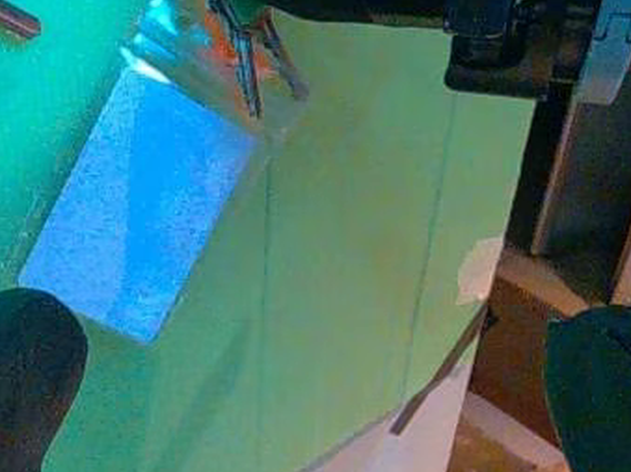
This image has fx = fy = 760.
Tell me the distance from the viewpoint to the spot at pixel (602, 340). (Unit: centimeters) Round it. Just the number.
9
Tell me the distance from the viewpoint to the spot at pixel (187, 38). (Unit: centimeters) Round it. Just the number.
25
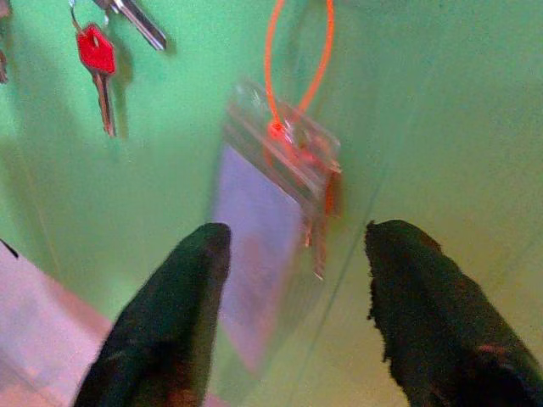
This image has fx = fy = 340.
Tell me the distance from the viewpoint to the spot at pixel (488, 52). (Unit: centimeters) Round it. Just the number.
9
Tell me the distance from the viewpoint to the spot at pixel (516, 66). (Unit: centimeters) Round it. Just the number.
9
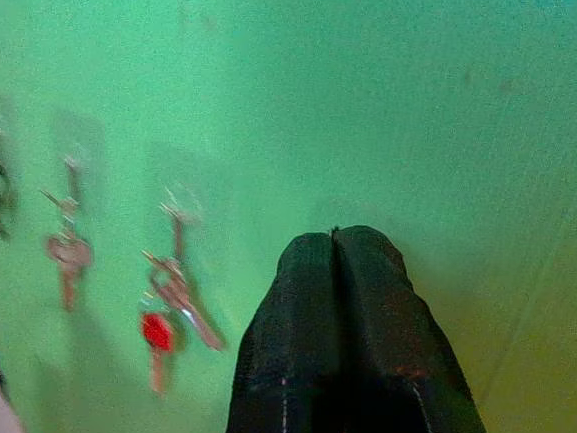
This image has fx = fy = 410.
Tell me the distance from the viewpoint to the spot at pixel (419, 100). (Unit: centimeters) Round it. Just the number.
10
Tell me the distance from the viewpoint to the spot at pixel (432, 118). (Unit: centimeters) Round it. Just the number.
10
